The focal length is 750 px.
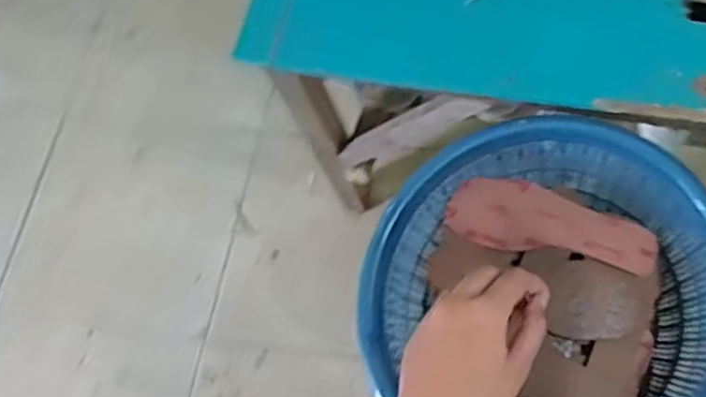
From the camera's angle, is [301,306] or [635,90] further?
[301,306]

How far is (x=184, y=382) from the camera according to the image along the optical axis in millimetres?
1462

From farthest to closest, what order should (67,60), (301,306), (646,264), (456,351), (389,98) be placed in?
(67,60)
(301,306)
(389,98)
(646,264)
(456,351)

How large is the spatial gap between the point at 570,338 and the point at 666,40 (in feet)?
1.186

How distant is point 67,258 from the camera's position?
161.8 cm

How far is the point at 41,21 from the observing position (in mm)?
1889

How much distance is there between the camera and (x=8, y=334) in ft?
5.191

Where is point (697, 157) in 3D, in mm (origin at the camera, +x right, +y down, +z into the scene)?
(660, -75, 1339)

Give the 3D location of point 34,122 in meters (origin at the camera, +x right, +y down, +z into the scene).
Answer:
(-0.687, -0.180, 1.902)

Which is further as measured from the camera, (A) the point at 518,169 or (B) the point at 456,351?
(A) the point at 518,169

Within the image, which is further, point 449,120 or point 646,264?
point 449,120

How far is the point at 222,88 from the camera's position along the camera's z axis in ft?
5.526

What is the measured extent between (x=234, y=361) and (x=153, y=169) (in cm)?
44.1

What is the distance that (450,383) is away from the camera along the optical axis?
43.0 cm

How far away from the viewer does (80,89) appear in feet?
5.733

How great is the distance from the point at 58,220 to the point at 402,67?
96.0 centimetres

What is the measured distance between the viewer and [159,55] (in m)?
1.692

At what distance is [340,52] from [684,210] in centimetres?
44.2

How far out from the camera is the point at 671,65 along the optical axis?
31.93 inches

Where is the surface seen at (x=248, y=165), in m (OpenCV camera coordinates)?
(-0.187, -0.068, 1.533)

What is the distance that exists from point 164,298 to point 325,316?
31.4 cm

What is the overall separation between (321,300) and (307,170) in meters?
0.250

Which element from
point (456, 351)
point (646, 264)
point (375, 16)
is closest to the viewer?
point (456, 351)
